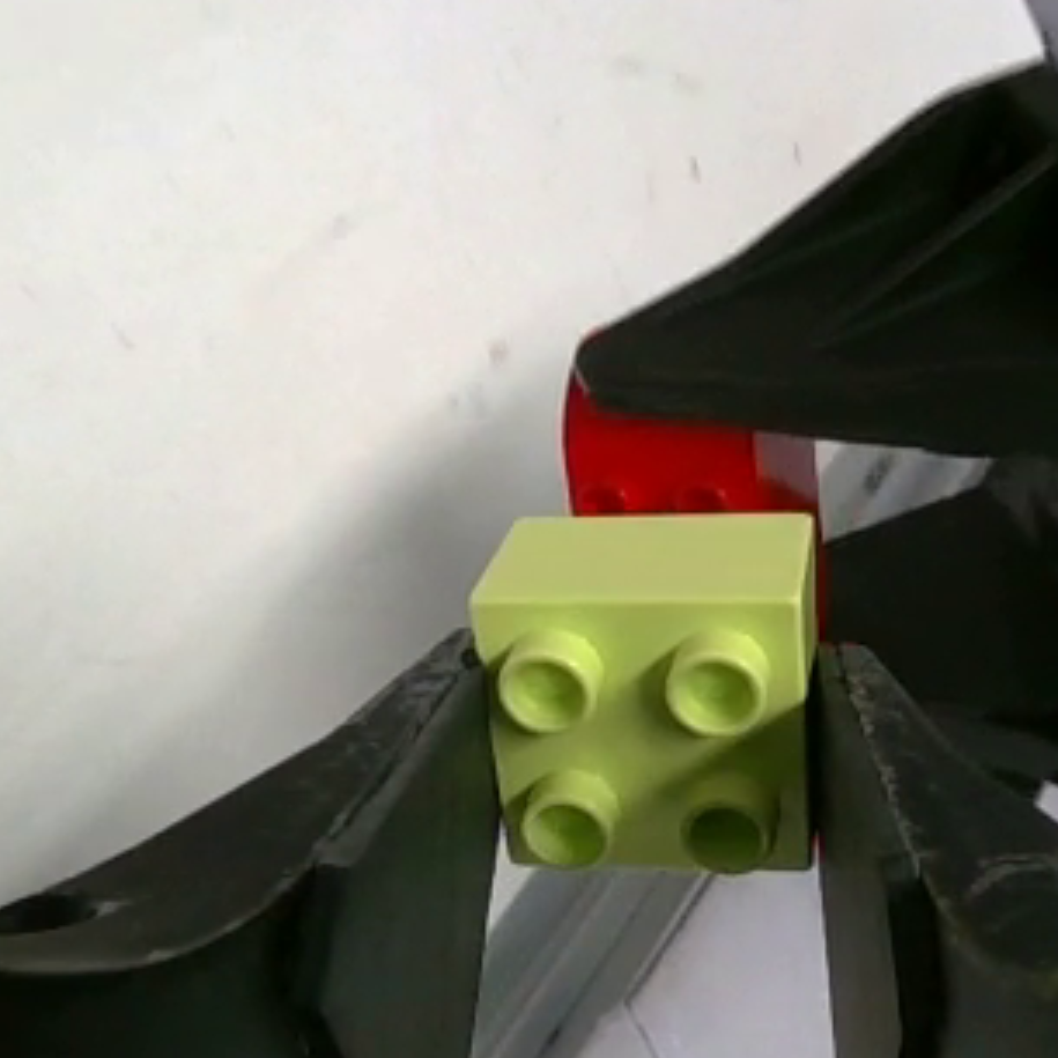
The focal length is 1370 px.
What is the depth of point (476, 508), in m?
0.347
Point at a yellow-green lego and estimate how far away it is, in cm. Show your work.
Position in the image: (646, 640)
Edges: (643, 518), (643, 865)
Span in pixels = 865 - 518 = 347 px
Physical span ≈ 3.6 cm
Distance from the camera = focal length · physical span / span in pixels = 1370 · 3.6 / 347 = 14.2 cm
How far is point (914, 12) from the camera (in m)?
0.510
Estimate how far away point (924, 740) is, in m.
0.111
